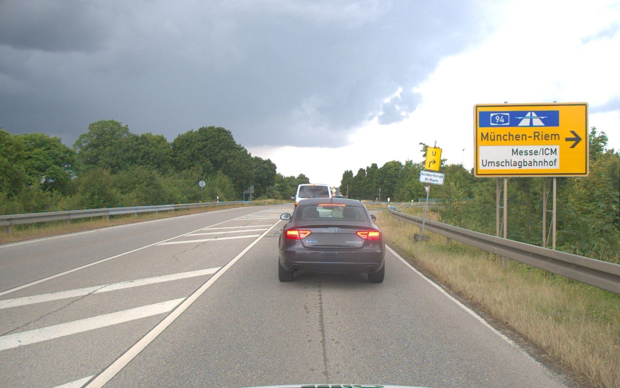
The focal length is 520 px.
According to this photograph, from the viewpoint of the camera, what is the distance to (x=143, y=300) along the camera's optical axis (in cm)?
735

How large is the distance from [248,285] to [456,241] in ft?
23.8

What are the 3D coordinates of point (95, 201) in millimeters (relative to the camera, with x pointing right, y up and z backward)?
(-11487, -552, -27290)

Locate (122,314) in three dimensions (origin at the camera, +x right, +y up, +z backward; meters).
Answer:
(-2.40, -1.46, -6.50)

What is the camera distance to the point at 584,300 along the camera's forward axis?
6490 millimetres

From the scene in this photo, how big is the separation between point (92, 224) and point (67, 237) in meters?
5.16

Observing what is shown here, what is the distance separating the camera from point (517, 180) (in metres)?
12.4

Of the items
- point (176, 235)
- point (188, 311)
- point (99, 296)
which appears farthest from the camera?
point (176, 235)

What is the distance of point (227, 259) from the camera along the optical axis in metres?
11.9

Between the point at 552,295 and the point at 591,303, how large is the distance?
2.36ft

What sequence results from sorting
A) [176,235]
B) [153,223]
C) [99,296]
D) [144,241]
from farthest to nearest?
[153,223]
[176,235]
[144,241]
[99,296]

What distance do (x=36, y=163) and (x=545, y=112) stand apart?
64.2 metres

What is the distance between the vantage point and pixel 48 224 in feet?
71.1

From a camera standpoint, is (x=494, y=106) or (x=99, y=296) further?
(x=494, y=106)

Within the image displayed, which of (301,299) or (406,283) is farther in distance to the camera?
(406,283)

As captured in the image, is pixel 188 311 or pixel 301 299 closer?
pixel 188 311

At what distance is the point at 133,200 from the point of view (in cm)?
3327

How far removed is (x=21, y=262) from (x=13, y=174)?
160ft

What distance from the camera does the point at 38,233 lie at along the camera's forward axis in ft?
56.9

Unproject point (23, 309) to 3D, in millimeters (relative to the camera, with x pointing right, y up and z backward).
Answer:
(-3740, -1447, -6682)

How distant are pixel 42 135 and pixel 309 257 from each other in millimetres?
70251

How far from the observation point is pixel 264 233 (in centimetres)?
1971

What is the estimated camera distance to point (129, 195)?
1294 inches
